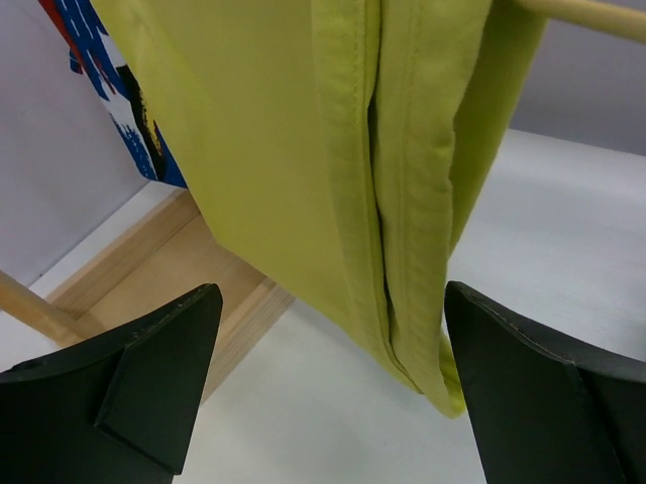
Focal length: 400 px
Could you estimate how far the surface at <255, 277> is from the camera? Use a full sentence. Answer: The camera depth at the surface at <255, 277> is 48.9 cm.
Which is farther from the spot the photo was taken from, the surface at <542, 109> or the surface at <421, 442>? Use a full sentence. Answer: For the surface at <542, 109> versus the surface at <421, 442>, the deeper object is the surface at <542, 109>.
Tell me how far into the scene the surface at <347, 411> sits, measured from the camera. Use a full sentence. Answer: Seen from the camera, the surface at <347, 411> lies at a depth of 37.4 cm.
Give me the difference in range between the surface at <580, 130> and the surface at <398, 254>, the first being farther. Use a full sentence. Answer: From the viewpoint, the surface at <580, 130> is farther than the surface at <398, 254> by approximately 43.9 cm.
